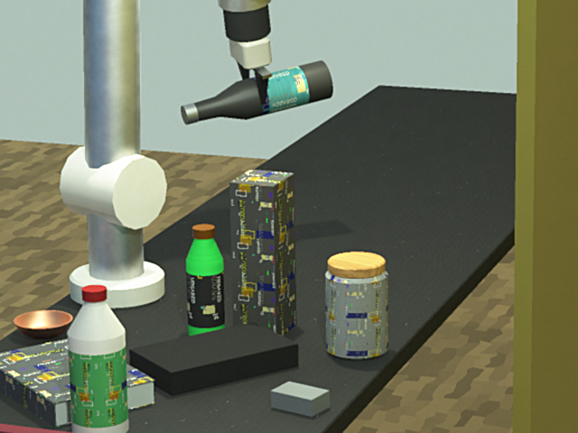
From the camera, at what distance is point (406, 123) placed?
4153 mm

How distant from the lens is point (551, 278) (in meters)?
2.42

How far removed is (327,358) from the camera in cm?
286.9

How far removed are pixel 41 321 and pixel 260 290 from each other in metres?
0.32

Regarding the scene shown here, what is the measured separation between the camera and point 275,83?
10.708 feet

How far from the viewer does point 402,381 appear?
5460 mm

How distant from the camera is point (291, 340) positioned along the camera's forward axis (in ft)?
9.33

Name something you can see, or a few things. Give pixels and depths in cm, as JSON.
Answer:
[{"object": "box", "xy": [214, 357], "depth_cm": 278.3}, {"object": "block", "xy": [300, 399], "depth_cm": 266.6}]

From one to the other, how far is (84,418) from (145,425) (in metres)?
0.09

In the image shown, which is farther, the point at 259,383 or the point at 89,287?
the point at 259,383

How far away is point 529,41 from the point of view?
2.26 meters

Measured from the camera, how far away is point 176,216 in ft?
22.84

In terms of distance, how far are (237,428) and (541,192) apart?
52.5 cm

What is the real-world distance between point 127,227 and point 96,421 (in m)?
0.54

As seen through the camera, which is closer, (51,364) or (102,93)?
(51,364)

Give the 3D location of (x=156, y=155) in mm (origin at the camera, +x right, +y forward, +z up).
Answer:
(-472, 7740, 218)

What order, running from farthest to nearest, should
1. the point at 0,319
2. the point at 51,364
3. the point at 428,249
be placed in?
the point at 0,319 → the point at 428,249 → the point at 51,364

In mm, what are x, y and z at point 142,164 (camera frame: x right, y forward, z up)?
(-207, 3056, 73)
